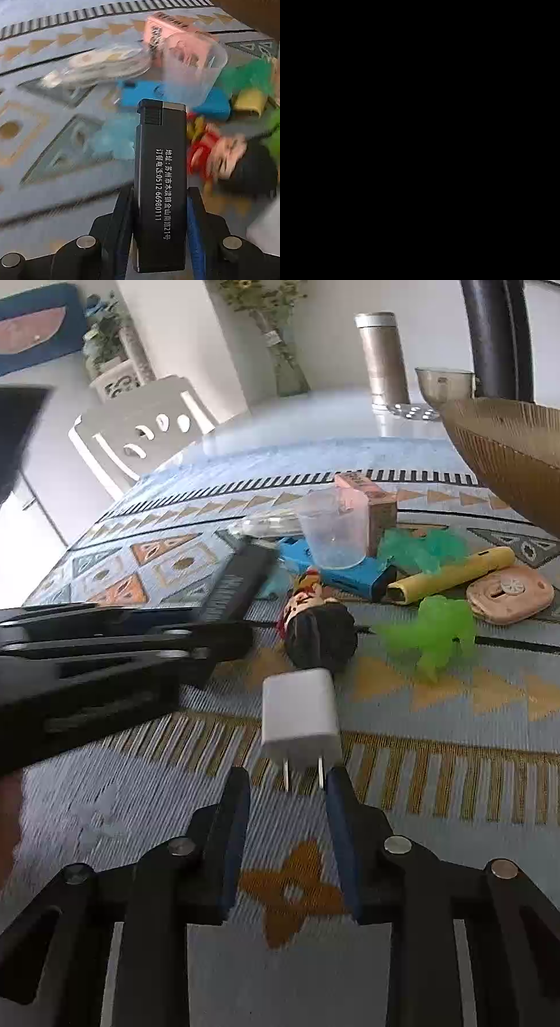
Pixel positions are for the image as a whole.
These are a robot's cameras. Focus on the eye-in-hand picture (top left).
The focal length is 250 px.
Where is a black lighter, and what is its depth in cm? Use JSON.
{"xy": [161, 180], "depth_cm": 11.1}
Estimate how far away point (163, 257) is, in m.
0.105
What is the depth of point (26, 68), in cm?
18.5
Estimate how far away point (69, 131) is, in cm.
15.4
